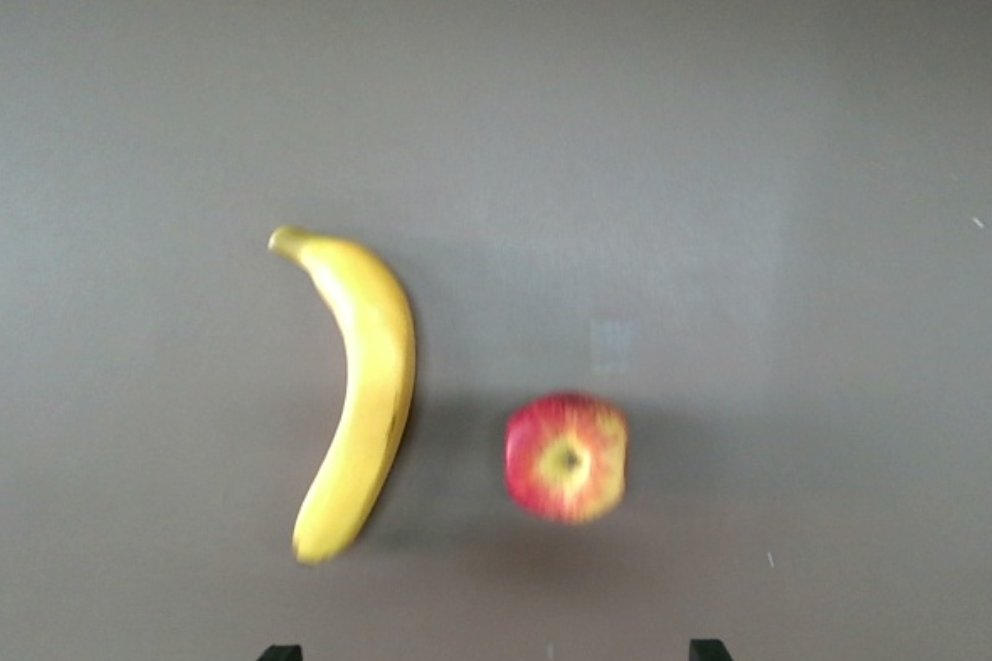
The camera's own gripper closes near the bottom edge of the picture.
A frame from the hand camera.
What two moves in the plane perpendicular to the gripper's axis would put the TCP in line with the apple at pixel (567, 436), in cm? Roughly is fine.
It's 2 centimetres right and 3 centimetres up.
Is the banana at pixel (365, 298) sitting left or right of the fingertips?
It's left for the banana at pixel (365, 298).
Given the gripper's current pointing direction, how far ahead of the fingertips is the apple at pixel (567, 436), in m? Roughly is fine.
Looks like 0.17 metres.
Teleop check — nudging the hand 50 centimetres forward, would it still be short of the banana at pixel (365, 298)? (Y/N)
N
